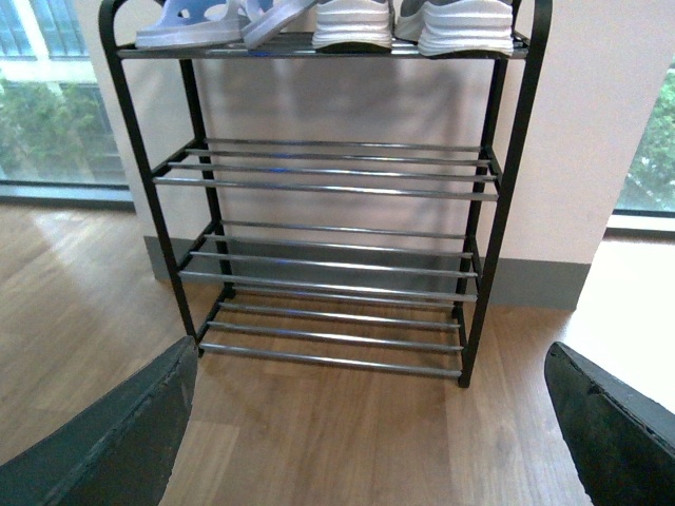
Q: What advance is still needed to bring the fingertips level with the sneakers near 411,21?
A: 43.5cm
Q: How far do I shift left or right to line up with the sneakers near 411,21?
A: right: 6.9cm
